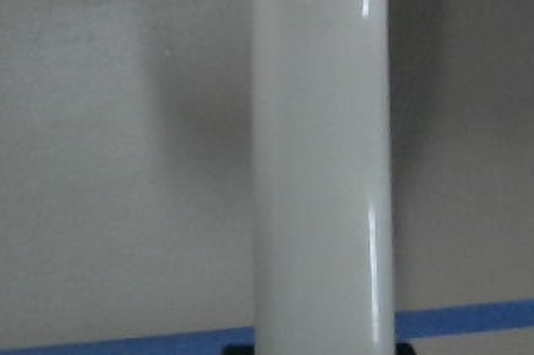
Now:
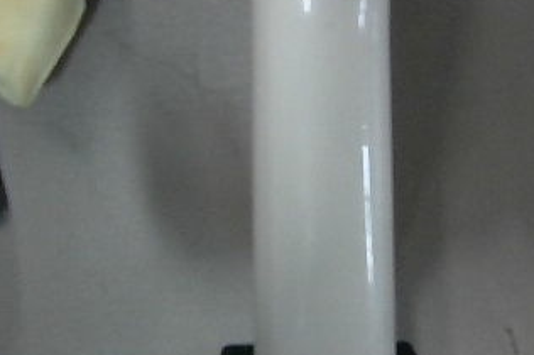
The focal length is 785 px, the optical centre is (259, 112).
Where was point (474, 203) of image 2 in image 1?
hidden
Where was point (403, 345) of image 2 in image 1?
on the gripper
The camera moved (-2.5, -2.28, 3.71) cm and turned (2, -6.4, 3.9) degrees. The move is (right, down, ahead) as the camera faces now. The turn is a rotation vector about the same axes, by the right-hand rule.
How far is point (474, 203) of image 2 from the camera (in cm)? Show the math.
Same point in image 1: hidden, so can't triangulate
Depth by eye ~ 18.9 cm
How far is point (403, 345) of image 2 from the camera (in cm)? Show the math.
Same point in image 1: it moves with the camera, so can't triangulate
Depth by eye ~ 15.8 cm
